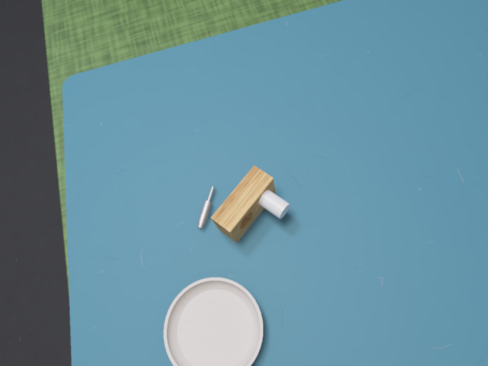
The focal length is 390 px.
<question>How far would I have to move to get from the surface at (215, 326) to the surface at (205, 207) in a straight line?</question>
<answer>~11.5 cm</answer>
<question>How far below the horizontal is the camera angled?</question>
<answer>~65 degrees</answer>
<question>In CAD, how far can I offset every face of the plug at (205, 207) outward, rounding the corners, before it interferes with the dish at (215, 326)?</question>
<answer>~5.2 cm</answer>
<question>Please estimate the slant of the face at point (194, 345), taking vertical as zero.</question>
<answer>~90 degrees</answer>
